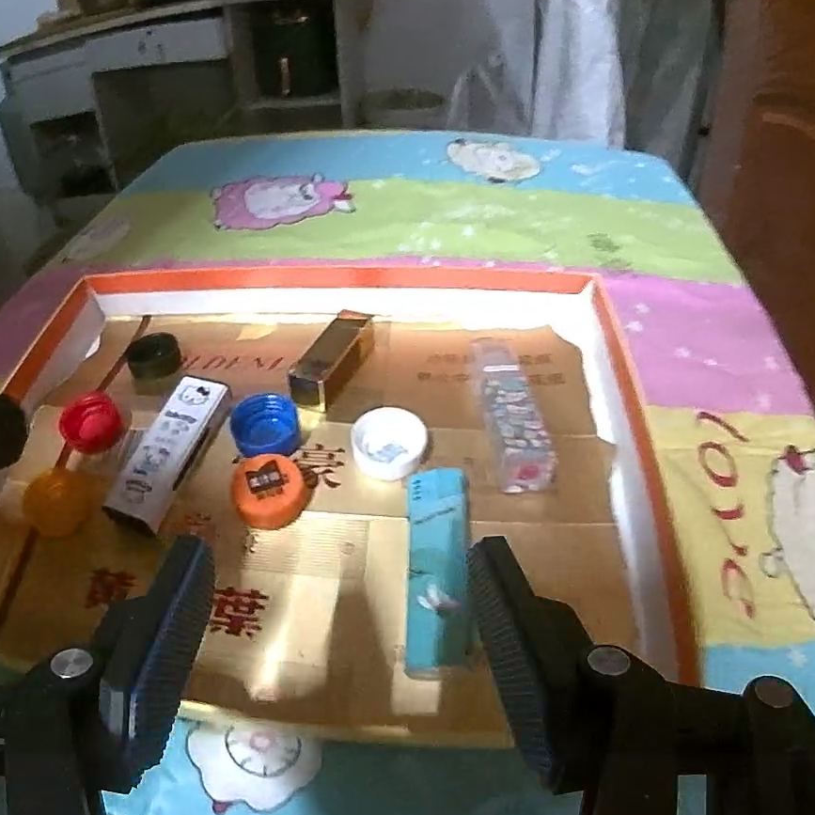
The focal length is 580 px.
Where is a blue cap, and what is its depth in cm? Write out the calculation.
Position in the image: (264, 421)
Endpoints: (229, 427), (297, 422)
Apparent size = √((297 - 229)² + (427 - 422)²) = 68 px
True size ≈ 3.0 cm
Depth = focal length × true size / apparent size = 580 × 3.0 / 68 = 25.6 cm
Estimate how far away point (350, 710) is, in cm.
17.4
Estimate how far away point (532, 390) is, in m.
0.268
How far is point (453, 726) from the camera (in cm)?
16.7
